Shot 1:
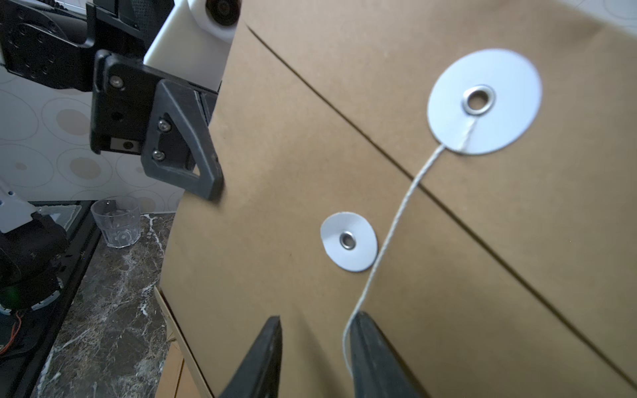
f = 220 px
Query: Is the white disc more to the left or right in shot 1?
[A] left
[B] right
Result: B
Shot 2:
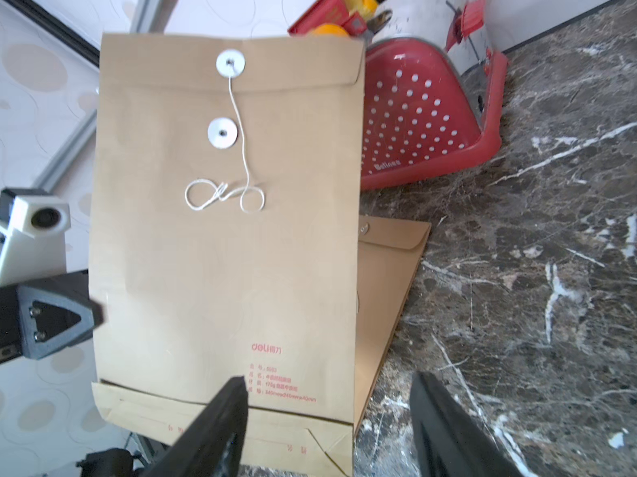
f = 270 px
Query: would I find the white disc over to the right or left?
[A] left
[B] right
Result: A
